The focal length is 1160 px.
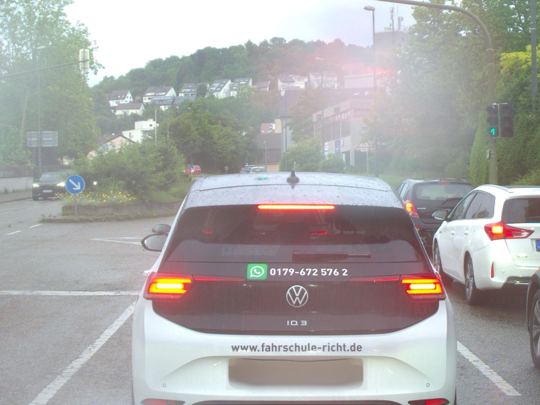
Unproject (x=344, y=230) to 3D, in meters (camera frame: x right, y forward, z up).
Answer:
(0.38, 5.81, -0.14)

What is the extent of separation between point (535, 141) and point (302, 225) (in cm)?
2692

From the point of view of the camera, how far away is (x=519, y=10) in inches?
2078

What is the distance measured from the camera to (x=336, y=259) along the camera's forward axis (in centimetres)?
578

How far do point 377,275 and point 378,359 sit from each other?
43cm

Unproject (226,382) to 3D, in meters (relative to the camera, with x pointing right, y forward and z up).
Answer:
(-0.22, 5.74, -0.89)

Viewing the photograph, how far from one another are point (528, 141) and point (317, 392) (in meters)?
27.5

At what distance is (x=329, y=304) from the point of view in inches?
228

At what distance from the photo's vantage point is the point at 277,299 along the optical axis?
18.9 feet

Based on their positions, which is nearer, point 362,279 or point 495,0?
point 362,279

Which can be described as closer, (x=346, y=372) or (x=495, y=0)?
(x=346, y=372)

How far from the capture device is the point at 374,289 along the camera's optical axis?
232 inches

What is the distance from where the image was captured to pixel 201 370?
18.8 ft

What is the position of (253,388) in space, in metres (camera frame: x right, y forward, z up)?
(-0.08, 5.58, -0.89)

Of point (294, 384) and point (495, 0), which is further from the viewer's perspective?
point (495, 0)

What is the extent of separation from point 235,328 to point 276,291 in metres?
0.28

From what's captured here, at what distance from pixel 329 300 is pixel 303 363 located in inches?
13.3

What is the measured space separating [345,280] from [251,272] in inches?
18.4

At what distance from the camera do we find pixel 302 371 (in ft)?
18.8

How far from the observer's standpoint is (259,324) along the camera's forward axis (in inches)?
226

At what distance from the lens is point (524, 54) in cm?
4919
